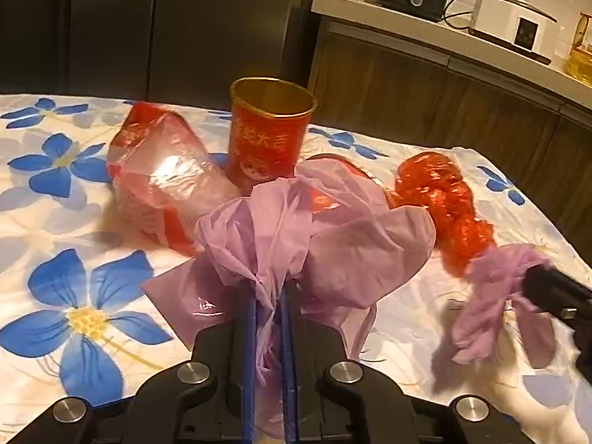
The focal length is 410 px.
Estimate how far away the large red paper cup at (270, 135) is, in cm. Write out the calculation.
Actual size: about 5.1 cm
Edge pixels: (230, 133), (303, 137)
Size in pixels = sqrt((303 - 230)^2 + (137 - 133)^2) = 73 px
Depth = focal length * actual size / size in pixels = 410 * 5.1 / 73 = 28.6 cm
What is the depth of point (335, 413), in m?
0.07
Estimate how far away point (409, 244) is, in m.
0.12
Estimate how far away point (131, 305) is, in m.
0.20
